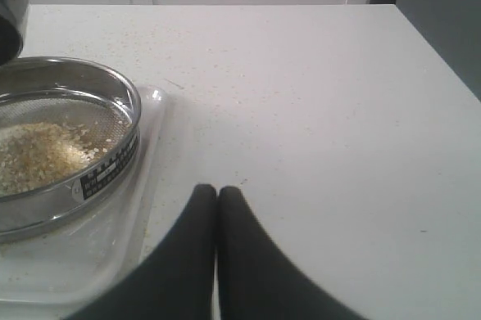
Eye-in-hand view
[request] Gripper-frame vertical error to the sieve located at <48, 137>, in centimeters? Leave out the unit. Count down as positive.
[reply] 10.5
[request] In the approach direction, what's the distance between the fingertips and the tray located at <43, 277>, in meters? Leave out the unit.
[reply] 0.134
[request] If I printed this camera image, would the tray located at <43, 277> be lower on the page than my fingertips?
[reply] yes
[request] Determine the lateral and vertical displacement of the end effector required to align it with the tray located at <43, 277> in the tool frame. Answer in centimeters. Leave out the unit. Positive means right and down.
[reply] (-12.5, 14.8)
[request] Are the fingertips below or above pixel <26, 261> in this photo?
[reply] above
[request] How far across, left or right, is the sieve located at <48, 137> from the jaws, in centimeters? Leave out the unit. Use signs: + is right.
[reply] -17.0
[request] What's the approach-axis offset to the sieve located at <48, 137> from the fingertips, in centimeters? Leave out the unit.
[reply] 28.2
